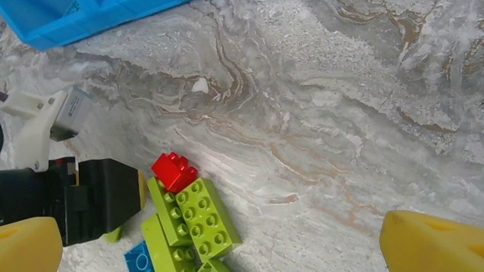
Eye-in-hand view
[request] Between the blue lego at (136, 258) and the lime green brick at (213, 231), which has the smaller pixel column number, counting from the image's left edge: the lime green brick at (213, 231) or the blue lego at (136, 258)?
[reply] The blue lego.
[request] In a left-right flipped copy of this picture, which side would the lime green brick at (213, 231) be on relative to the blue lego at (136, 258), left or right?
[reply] Left.
